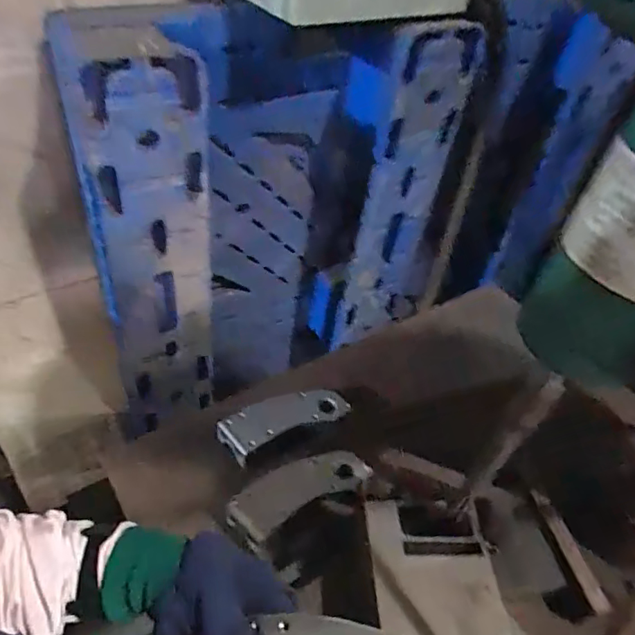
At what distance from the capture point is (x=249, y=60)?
702 millimetres

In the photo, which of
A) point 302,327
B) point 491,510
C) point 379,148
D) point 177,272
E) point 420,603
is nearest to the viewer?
point 420,603

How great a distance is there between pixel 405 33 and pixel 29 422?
0.933m

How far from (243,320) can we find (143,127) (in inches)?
20.90

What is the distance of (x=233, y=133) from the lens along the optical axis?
30.87 inches

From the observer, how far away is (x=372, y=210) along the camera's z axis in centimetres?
89.8

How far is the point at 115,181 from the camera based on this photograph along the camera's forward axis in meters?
0.615

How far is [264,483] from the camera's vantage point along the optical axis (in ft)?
2.073

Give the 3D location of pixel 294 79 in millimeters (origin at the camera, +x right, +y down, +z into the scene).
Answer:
(-34, -342, 759)

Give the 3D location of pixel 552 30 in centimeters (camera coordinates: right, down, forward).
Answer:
(41.2, -50.4, 95.5)

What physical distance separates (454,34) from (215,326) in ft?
2.061

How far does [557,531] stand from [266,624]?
36.2cm

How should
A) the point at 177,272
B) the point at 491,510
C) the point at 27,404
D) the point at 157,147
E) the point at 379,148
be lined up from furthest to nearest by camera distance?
1. the point at 27,404
2. the point at 379,148
3. the point at 177,272
4. the point at 157,147
5. the point at 491,510

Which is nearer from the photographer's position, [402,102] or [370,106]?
[402,102]

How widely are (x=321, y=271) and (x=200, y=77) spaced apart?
0.527 meters

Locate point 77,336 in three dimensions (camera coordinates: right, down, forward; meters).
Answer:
(-0.430, 0.035, 0.912)

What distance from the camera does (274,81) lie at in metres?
0.748

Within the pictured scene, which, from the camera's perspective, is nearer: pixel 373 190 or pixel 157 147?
pixel 157 147

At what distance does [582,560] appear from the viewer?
1.834ft

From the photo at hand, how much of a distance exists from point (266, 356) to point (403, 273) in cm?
34.0

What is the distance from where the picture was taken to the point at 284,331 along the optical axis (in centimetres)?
114.0

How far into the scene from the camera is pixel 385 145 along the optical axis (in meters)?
0.812

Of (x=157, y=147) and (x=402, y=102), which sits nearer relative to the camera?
(x=157, y=147)
